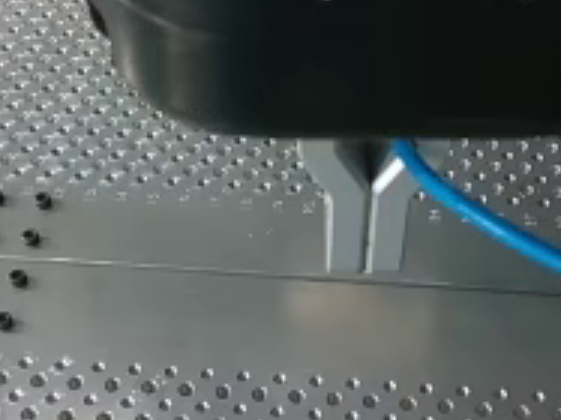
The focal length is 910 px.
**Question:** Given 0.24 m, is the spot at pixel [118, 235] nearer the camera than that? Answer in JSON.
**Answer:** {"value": false}

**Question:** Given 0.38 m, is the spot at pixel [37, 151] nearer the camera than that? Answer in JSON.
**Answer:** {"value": false}

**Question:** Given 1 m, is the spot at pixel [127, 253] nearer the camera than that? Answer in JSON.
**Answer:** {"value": true}

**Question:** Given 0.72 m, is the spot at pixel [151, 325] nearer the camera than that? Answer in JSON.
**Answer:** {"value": true}

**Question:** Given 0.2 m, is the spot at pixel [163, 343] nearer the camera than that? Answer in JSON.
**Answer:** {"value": false}

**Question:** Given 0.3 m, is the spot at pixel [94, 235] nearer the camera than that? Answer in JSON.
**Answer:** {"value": false}

